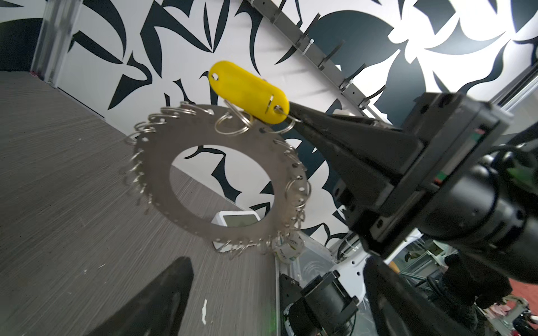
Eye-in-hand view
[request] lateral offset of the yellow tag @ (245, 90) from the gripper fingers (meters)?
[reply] 0.015 meters left.
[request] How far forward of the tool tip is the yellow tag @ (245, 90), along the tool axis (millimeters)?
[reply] 44 millimeters.
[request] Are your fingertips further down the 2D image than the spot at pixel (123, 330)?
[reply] No.
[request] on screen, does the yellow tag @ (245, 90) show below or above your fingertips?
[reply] Above.
